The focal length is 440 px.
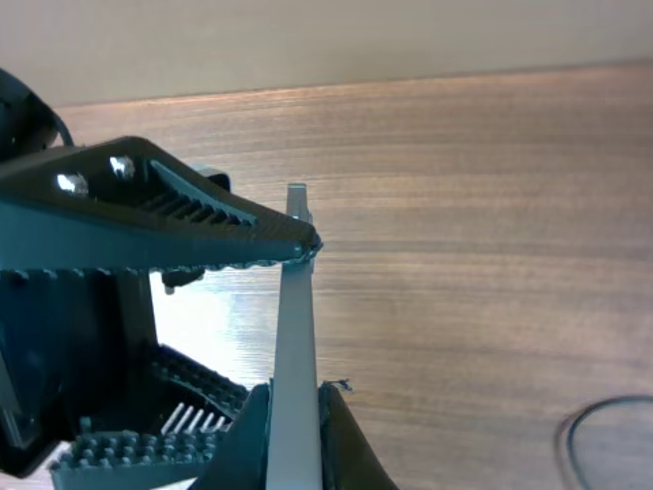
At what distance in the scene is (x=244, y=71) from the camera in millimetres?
564

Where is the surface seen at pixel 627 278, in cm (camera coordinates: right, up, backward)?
(28.5, -3.2, -43.6)

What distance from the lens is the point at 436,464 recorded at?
0.395 meters

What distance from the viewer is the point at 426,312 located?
17.65 inches

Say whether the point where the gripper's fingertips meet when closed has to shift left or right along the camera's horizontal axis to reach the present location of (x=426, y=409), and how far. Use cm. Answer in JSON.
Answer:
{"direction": "right", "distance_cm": 9.8}

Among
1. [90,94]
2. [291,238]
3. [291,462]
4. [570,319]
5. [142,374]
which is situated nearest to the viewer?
[291,462]

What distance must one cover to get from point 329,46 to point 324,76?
0.050 m

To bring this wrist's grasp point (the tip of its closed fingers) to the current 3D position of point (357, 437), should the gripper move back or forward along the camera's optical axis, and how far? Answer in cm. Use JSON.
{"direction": "back", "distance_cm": 2.6}

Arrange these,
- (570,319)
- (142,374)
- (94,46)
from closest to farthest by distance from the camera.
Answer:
(142,374)
(570,319)
(94,46)

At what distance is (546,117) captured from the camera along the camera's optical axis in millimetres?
517

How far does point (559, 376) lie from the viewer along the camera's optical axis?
0.410 meters

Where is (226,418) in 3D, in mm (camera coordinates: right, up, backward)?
(-38, -65, -164)

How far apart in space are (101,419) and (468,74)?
54.9 centimetres

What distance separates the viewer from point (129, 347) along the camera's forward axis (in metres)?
0.167

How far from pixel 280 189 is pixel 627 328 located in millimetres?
375

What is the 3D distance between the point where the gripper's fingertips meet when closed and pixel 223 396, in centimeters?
8.5

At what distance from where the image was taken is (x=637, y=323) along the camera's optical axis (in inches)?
16.53

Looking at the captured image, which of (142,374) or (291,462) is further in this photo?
(142,374)

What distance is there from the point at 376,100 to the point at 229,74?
0.194 m

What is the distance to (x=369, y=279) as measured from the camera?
47.0 centimetres

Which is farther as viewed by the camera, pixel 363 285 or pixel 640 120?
pixel 640 120

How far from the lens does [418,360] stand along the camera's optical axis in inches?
16.99

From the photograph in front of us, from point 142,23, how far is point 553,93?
19.11 inches

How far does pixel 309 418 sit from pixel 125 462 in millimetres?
98

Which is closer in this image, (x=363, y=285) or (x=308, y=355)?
(x=308, y=355)

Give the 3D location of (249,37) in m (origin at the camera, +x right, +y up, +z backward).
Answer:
(-0.091, 0.244, -0.512)

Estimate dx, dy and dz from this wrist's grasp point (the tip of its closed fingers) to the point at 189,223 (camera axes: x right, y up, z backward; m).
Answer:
(-0.030, 0.040, -0.020)
